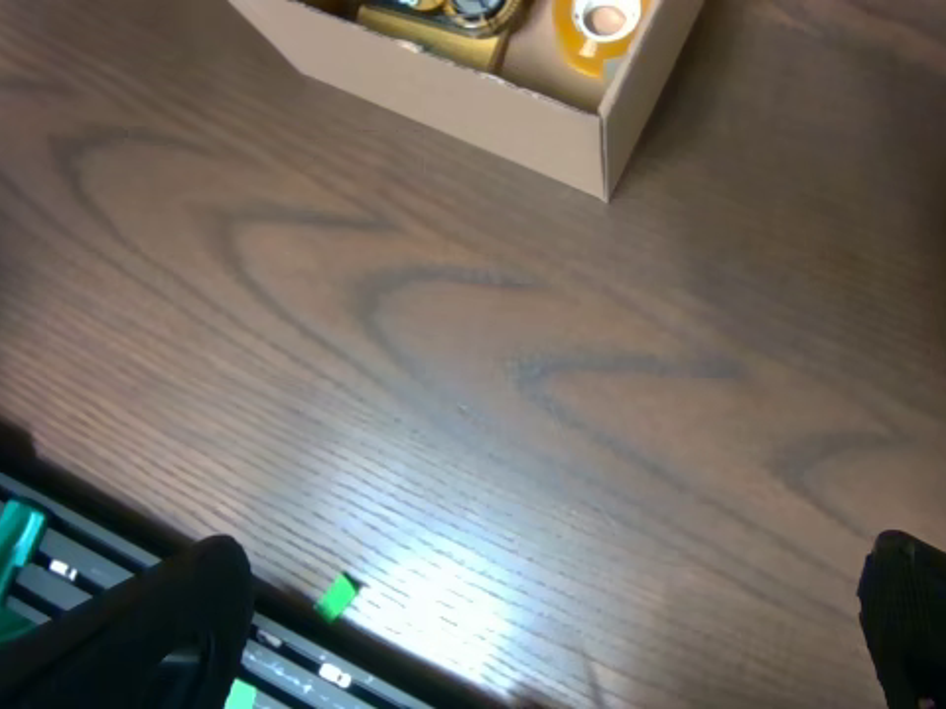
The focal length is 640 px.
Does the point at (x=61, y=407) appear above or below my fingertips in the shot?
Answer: above
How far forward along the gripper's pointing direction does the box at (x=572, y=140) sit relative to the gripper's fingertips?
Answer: around 0.210 m
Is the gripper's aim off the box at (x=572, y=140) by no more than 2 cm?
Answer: no
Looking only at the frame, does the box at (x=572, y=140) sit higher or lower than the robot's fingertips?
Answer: higher
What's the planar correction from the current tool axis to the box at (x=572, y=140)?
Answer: right: 0.010 m and up: 0.040 m
